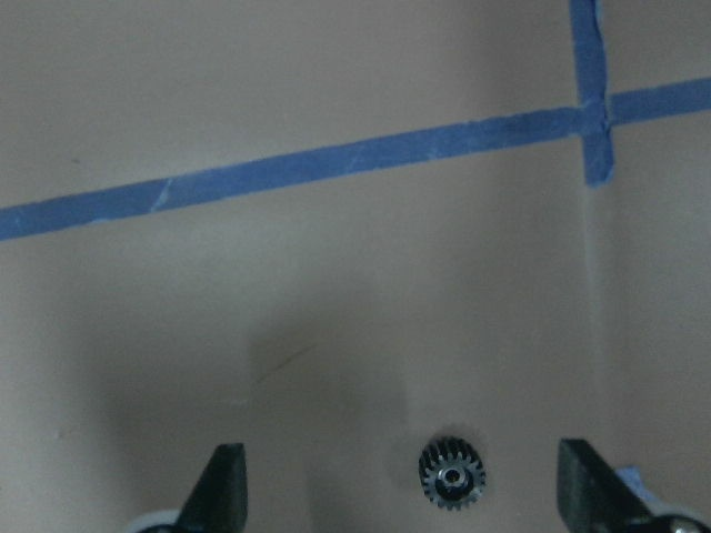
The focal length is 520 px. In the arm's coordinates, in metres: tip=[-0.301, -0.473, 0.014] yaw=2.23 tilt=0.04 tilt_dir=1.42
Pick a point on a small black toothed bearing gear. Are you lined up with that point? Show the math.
Small black toothed bearing gear: pixel (452, 476)
Spot straight below the gripper: (392, 423)
Gap right in the picture ~ 0.021 m
Gap up in the picture ~ -0.019 m
Picture right, in the arm's axes = (cos(yaw), sin(yaw)) = (cos(2.23), sin(2.23)) = (-0.612, 0.790)
Picture up, in the arm's axes = (-sin(yaw), cos(yaw)) = (-0.790, -0.612)
Move = gap right * picture right + gap up * picture up = 0.021 * (-0.612, 0.790) + (-0.019) * (-0.790, -0.612) = (0.002, 0.028) m
Target = tip + move = (-0.301, -0.473) + (0.002, 0.028) = (-0.299, -0.445) m
Distance to move = sqrt(0.002**2 + 0.028**2) = 0.028 m
Lined up (within 0.02 m)? 0.028 >= 0.02, so no
